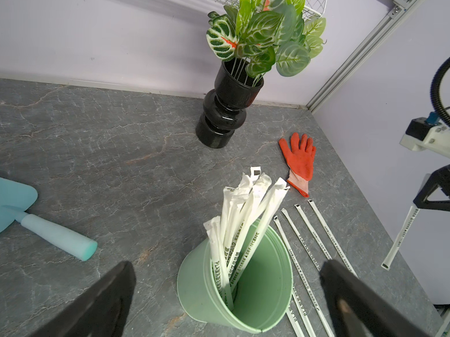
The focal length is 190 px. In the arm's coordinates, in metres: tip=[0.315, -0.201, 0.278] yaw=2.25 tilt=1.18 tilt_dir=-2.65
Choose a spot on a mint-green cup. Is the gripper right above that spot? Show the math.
Mint-green cup: at (274, 264)
Going straight down, the gripper lands at: (152, 307)
Gap right in the picture ≈ 0.111 m
Gap up in the picture ≈ 0.032 m
Picture right, in the arm's axes = (cos(yaw), sin(yaw)) = (cos(2.25), sin(2.25)) = (-0.628, 0.778)
Picture up, in the arm's axes = (-sin(yaw), cos(yaw)) = (-0.778, -0.628)
Move = gap right × picture right + gap up × picture up = 0.111 × (-0.628, 0.778) + 0.032 × (-0.778, -0.628) = (-0.095, 0.066) m
Target = tip + move = (0.315, -0.201) + (-0.095, 0.066) = (0.220, -0.135) m
Distance to move = √((-0.095)² + 0.066²) = 0.116 m
Lined up (within 0.02 m)? 0.116 ≥ 0.02, so no
